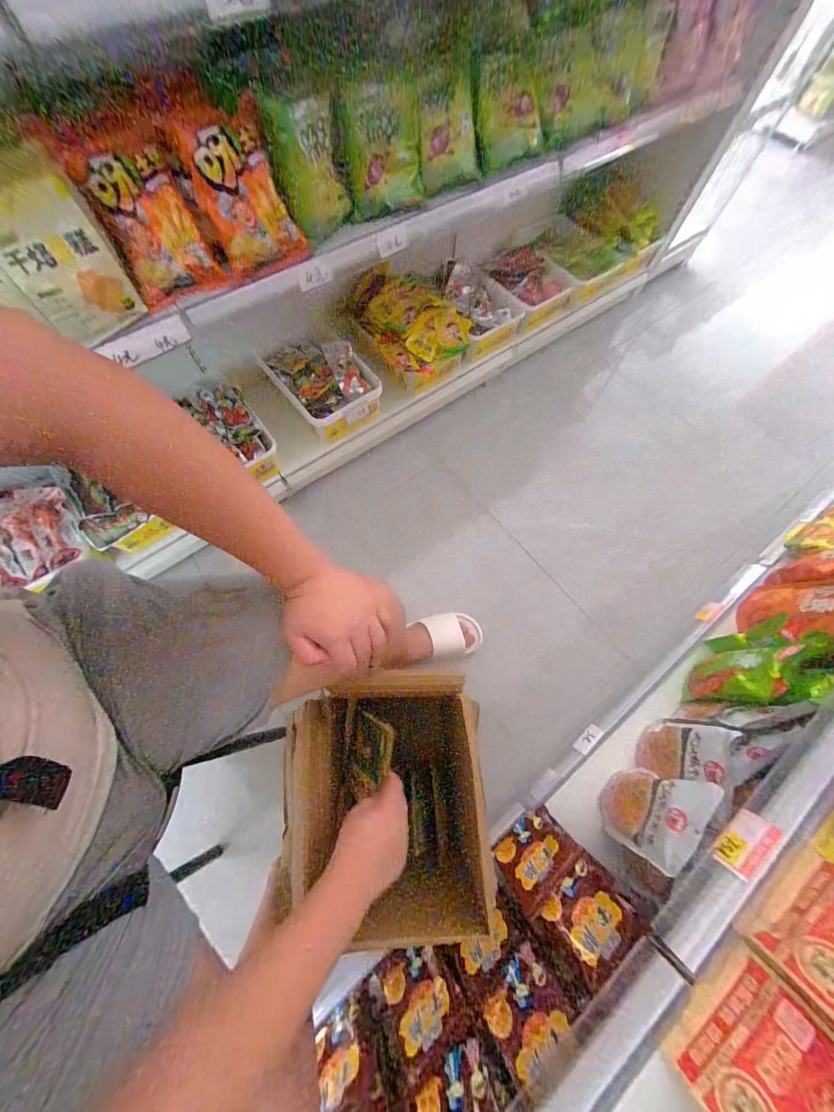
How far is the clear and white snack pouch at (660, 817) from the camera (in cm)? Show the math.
Edge pixels: (607, 781), (703, 838)
Actual size ≈ 20.5 cm
Apparent size = √((703 − 607)² + (838 − 781)²) = 112 px
Focal length ≈ 360 px
Distance from the camera = focal length × actual size ÷ apparent size = 360 × 20.5 ÷ 112 = 65.9 cm
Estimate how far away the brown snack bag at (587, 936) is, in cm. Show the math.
Edge pixels: (629, 900), (557, 972)
Actual size ≈ 16.4 cm
Apparent size = √((629 − 557)² + (972 − 900)²) = 102 px
Distance from the camera = focal length × actual size ÷ apparent size = 360 × 16.4 ÷ 102 = 57.9 cm
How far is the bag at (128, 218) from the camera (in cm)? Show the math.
Edge pixels: (33, 117), (161, 308)
Actual size ≈ 34.5 cm
Apparent size = √((161 − 33)² + (308 − 117)²) = 230 px
Distance from the camera = focal length × actual size ÷ apparent size = 360 × 34.5 ÷ 230 = 54.0 cm
